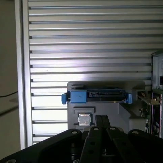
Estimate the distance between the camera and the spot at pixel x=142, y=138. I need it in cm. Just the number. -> 9.9
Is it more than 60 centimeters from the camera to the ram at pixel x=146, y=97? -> No
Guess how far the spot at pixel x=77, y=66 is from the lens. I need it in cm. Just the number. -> 37.6
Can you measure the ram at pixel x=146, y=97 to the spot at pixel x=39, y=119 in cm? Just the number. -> 29.3
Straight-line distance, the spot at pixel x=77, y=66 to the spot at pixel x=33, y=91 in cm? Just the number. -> 14.5
